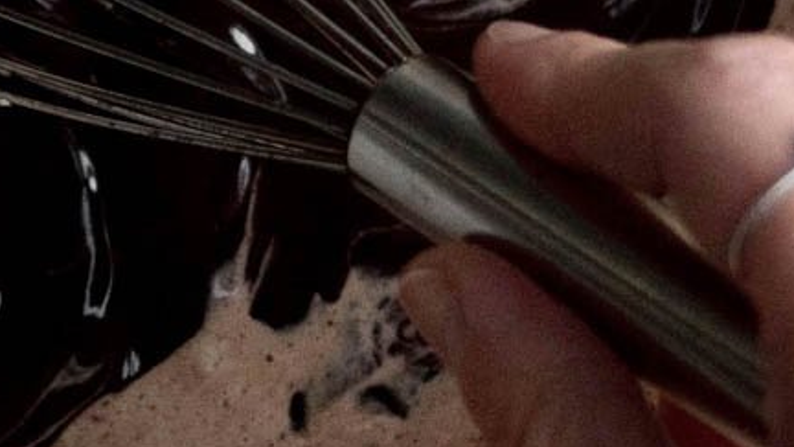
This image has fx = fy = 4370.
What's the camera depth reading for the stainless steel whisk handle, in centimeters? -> Around 43.8cm.
